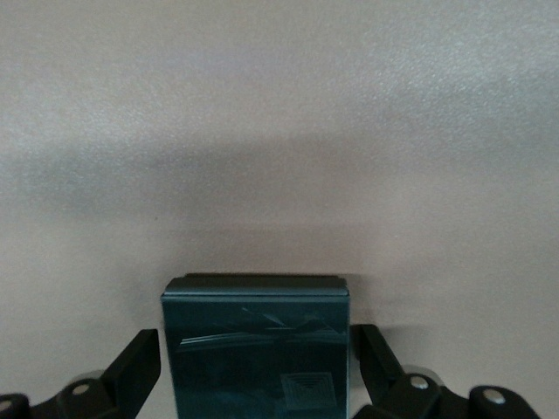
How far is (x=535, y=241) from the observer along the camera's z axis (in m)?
0.125

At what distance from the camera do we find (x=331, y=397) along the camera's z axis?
0.131m

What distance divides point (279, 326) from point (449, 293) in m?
0.069

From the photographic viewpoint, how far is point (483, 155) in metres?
0.120

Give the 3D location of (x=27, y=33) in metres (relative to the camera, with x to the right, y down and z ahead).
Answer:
(-0.093, -0.065, 0.123)

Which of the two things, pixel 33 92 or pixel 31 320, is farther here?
pixel 31 320

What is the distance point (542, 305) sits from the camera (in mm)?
131

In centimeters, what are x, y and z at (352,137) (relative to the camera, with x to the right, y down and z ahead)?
(2.6, -2.7, 12.3)

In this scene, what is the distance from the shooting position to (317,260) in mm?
135

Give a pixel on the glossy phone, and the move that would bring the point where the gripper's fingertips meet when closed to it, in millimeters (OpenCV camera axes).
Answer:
(256, 346), offset (1, -8, -35)

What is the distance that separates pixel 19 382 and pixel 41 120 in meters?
0.126

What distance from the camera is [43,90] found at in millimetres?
128

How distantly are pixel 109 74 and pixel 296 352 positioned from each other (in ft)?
0.411

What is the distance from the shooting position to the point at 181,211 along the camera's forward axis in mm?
135

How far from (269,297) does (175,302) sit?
3.6 cm

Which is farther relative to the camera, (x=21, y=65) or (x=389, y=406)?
(x=21, y=65)

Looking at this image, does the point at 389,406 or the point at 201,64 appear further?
the point at 201,64

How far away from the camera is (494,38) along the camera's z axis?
0.111 m
